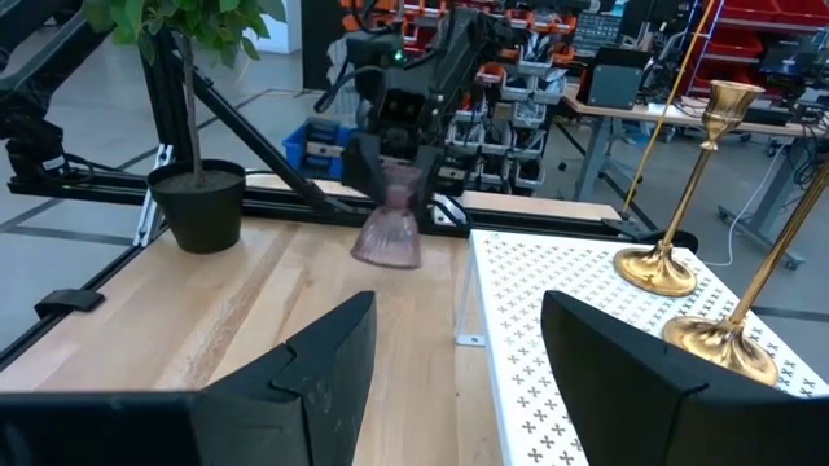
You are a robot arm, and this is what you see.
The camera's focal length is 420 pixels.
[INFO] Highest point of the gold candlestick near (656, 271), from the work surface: 29.3cm
